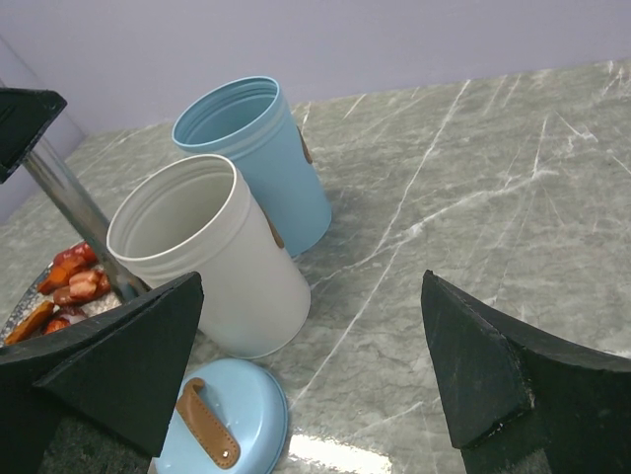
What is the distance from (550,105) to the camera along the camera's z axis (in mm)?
448

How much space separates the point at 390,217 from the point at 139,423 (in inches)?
13.39

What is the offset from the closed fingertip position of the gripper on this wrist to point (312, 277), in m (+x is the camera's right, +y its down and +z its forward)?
(-0.006, 0.025, 0.243)

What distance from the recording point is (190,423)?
11.32 inches

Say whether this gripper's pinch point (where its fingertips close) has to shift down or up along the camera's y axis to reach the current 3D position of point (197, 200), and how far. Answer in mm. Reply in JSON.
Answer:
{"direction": "up", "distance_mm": 48}

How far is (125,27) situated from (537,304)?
70.8 centimetres

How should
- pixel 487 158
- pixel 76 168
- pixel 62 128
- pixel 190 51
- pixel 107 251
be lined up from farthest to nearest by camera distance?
pixel 62 128
pixel 76 168
pixel 190 51
pixel 487 158
pixel 107 251

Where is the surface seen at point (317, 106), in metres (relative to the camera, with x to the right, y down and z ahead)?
(-0.008, -0.203, 0.611)

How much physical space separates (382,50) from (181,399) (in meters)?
0.492

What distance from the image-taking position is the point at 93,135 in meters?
0.829

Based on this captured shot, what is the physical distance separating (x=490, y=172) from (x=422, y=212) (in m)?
0.086

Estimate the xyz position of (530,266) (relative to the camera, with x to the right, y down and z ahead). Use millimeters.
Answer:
(177, 26, 327)

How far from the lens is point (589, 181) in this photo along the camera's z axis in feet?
1.193

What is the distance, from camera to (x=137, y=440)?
0.099 meters

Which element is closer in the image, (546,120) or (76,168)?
(546,120)

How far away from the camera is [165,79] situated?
686mm

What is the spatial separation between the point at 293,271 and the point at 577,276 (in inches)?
9.24

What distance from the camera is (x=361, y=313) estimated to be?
0.348 meters

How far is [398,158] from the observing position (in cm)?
46.9

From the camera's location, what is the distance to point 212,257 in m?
0.261

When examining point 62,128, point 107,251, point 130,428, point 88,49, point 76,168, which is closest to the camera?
point 130,428

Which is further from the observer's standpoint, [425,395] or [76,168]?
[76,168]

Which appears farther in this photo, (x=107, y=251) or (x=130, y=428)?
(x=107, y=251)

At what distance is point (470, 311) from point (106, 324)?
3.59 inches

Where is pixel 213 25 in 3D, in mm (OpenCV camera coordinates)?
(-165, -316, 581)

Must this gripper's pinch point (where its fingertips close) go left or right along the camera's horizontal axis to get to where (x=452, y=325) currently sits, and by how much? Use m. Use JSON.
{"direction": "right", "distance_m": 0.043}

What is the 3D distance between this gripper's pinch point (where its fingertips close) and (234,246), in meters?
0.134
